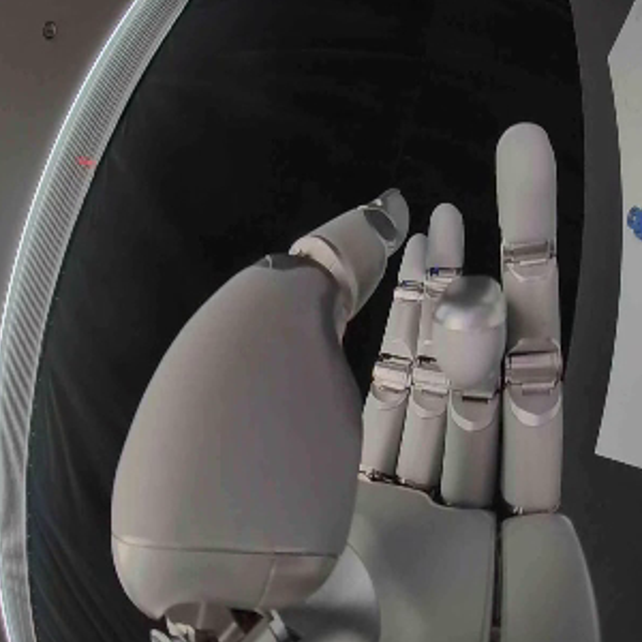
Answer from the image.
Looking through the camera, the spot at column 311, row 176 is about 61.9 cm away.
Looking through the camera, the spot at column 578, row 407 is about 23.7 cm away.
The estimated depth of the spot at column 328, row 135 from the camera is 62.2 cm.
The depth at the spot at column 108, row 491 is 71.4 cm.
Between the spot at column 347, row 13 and the spot at column 88, row 221, the one more in the foreground is the spot at column 347, row 13.
Measured point to point, the spot at column 347, row 13 and the spot at column 328, row 135 are 39.9 cm apart.
The picture puts the spot at column 219, row 78 at a depth of 83.3 cm.
